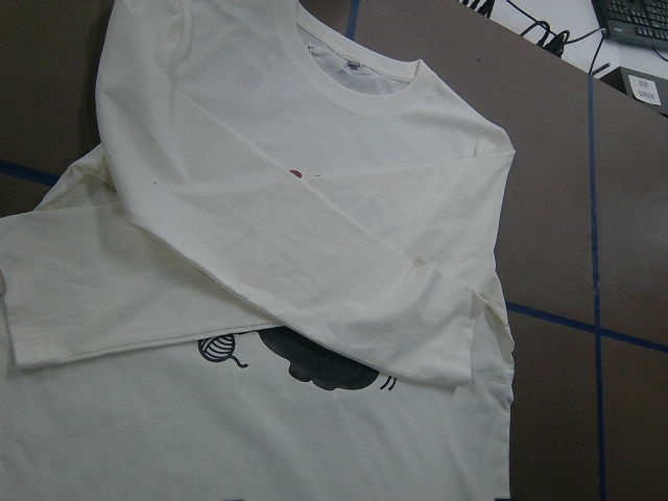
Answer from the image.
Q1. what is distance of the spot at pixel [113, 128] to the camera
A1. About 0.412 m.

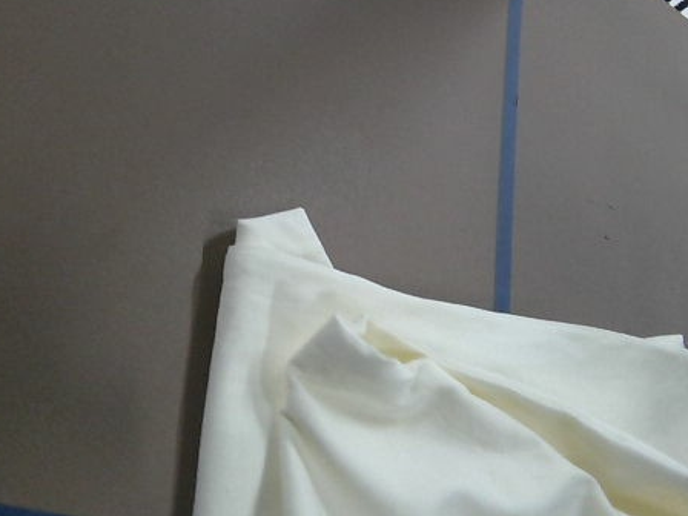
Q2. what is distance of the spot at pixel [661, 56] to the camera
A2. About 0.481 m.

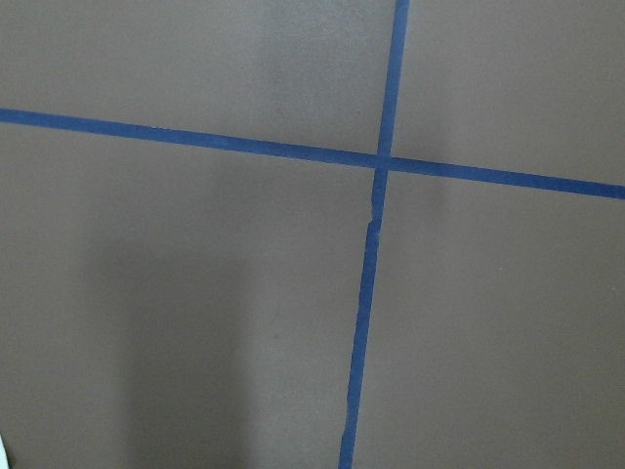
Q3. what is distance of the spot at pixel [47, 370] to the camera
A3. About 0.328 m.

